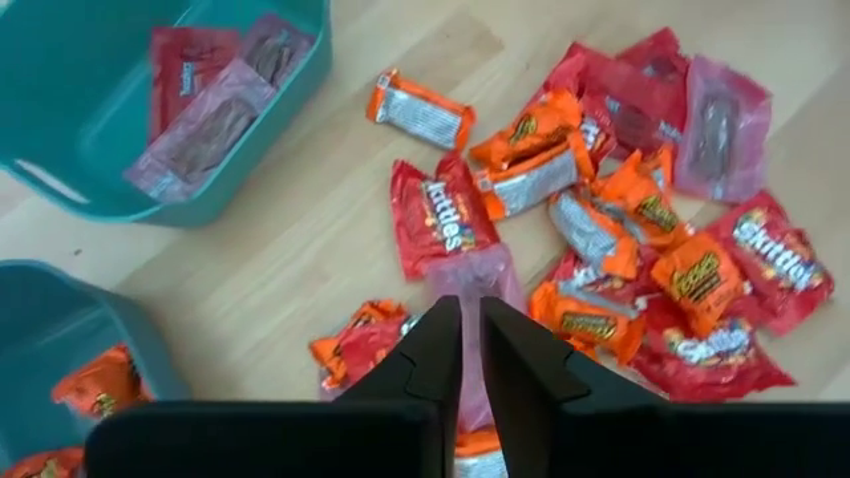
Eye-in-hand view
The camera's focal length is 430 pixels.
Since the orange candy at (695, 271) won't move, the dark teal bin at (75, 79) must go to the right in the image to meet it.
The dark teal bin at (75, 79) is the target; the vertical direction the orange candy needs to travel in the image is up.
